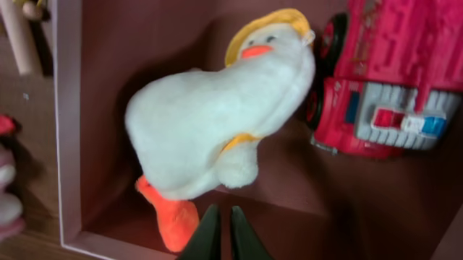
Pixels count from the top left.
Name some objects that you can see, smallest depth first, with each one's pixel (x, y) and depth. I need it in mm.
red toy fire truck: [394, 68], 101 mm
white plush duck: [191, 133], 119 mm
wooden stick: [19, 32], 179 mm

